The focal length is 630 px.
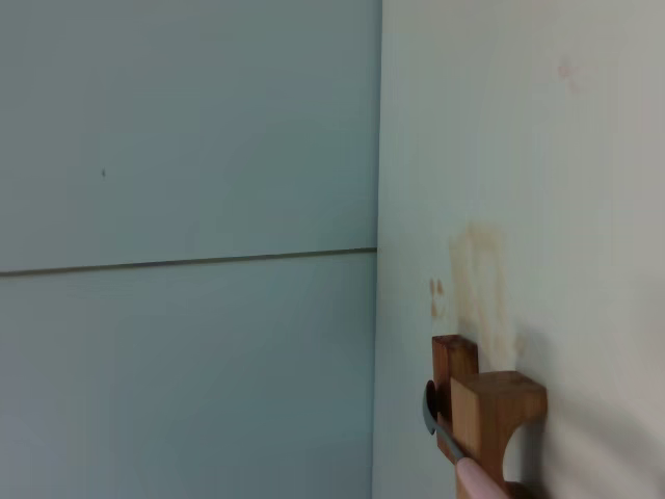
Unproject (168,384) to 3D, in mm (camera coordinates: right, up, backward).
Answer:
(-149, -116, -551)

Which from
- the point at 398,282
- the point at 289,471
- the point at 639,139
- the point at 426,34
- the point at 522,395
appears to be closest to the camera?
the point at 639,139

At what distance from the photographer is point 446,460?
38.8cm

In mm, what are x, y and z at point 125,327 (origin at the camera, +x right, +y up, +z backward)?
(-180, -65, -530)

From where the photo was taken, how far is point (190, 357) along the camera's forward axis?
0.548m

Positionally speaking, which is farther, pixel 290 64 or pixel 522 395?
pixel 290 64

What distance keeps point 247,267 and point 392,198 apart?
0.460ft

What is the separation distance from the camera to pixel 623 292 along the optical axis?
196 mm

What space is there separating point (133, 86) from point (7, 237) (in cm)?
15.3

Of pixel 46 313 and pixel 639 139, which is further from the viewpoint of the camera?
pixel 46 313

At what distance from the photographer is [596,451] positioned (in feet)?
0.712

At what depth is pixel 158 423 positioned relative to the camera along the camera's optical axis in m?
0.560

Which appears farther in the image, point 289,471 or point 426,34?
point 289,471

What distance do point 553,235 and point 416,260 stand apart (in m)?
0.192

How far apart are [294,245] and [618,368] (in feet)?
1.184

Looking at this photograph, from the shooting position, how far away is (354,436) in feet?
1.974

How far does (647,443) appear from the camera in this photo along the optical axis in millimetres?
189

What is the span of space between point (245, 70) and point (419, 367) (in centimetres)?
26.4

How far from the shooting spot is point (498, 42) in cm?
27.8

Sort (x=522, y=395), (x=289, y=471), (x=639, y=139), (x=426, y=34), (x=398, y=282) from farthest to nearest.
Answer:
(x=289, y=471)
(x=398, y=282)
(x=426, y=34)
(x=522, y=395)
(x=639, y=139)

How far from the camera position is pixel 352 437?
1.972 feet

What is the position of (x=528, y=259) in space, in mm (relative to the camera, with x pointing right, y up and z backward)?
(78, -3, -261)

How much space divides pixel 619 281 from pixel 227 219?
37.2 centimetres
